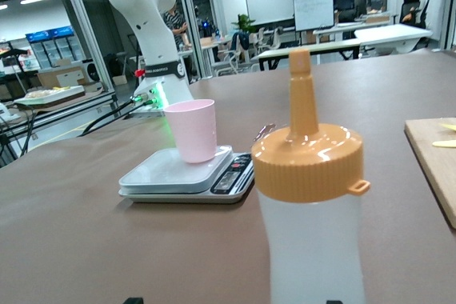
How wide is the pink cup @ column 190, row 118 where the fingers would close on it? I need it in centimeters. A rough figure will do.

6 cm

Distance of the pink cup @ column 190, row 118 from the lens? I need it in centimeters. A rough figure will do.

43 cm

